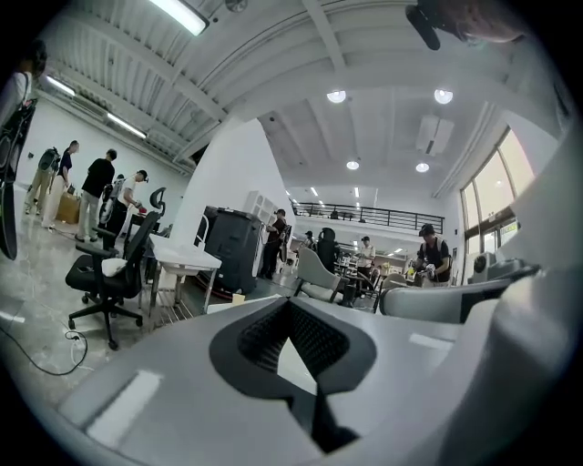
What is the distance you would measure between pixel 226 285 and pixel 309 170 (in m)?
7.450

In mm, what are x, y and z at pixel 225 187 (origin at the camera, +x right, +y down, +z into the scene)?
(-1158, -812, 2449)

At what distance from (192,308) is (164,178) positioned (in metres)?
4.157

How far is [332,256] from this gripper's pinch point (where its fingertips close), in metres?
1.493

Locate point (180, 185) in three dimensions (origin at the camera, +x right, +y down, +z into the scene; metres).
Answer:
(-3.408, -1.436, 3.713)

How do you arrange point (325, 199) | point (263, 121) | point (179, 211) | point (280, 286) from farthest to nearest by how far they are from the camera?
point (325, 199), point (263, 121), point (280, 286), point (179, 211)

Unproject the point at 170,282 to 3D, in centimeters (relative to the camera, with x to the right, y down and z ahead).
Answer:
(-126.3, 58.7, 119.2)

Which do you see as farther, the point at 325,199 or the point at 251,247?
the point at 325,199

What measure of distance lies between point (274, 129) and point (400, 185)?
6475mm

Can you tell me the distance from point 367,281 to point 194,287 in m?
2.546

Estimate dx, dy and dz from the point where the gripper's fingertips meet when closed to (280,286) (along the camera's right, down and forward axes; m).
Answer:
(-0.128, 1.099, 2.544)

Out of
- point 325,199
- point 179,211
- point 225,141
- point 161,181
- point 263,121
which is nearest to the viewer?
point 179,211

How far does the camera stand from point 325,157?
6586 millimetres

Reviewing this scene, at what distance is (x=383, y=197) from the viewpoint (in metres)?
5.679

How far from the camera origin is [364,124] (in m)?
4.091

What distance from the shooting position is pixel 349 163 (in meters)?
5.132

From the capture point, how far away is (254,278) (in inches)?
72.19

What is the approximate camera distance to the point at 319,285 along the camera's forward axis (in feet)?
3.382

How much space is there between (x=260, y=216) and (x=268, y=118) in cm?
471.3

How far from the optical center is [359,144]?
200.45 inches

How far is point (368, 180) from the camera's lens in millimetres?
5867

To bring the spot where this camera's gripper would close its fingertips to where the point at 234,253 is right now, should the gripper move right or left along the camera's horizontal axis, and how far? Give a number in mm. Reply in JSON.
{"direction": "left", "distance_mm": 581}

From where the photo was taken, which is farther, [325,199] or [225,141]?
[325,199]

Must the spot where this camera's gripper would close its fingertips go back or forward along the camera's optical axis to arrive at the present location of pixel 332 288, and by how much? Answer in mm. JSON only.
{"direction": "forward", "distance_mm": 878}

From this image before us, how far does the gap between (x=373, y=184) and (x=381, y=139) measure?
206.6cm

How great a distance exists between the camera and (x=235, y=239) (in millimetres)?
1499
